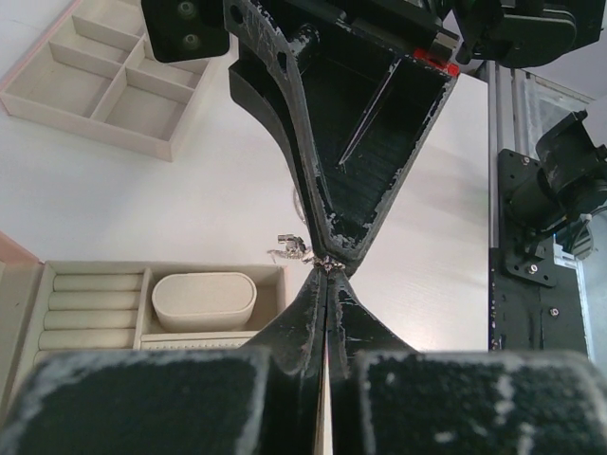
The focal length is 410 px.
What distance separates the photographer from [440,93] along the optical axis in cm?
15.1

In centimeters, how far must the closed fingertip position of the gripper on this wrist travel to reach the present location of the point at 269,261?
26.7

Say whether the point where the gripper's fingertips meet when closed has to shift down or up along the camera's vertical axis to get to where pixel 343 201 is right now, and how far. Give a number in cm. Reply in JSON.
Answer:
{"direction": "up", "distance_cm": 2.7}

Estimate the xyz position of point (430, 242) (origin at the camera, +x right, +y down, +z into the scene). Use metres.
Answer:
(0.148, 0.017, 0.465)

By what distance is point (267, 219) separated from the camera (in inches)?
17.12

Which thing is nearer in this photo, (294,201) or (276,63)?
(276,63)

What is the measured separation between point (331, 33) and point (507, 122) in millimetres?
540

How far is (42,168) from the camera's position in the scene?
0.410 m

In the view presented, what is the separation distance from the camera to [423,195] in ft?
1.630

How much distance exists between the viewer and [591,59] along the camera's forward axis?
63.2cm

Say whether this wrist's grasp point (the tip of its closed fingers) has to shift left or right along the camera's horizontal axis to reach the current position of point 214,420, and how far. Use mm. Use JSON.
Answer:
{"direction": "left", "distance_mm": 16}

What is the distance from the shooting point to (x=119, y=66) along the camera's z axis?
0.460 metres

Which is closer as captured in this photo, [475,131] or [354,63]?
[354,63]

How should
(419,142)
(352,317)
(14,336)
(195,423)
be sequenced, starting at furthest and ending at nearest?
(14,336) → (419,142) → (352,317) → (195,423)

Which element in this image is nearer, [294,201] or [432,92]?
[432,92]

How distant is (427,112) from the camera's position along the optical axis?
0.154 meters

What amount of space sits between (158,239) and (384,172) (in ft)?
1.001

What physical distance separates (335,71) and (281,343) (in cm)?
12.1

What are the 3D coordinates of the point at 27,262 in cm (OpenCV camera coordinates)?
(-18.4, 2.3, 28.5)

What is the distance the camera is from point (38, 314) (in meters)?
0.276

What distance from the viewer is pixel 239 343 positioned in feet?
0.955

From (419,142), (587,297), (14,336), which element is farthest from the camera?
(587,297)

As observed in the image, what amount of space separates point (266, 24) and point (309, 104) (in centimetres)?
3.4

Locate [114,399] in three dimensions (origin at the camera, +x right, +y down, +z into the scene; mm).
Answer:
(-15, 13, 33)

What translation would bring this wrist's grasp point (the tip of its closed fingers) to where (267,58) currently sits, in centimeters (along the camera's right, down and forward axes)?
(-2.3, -8.6, 1.6)

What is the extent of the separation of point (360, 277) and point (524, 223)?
0.228m

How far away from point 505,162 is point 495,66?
227 millimetres
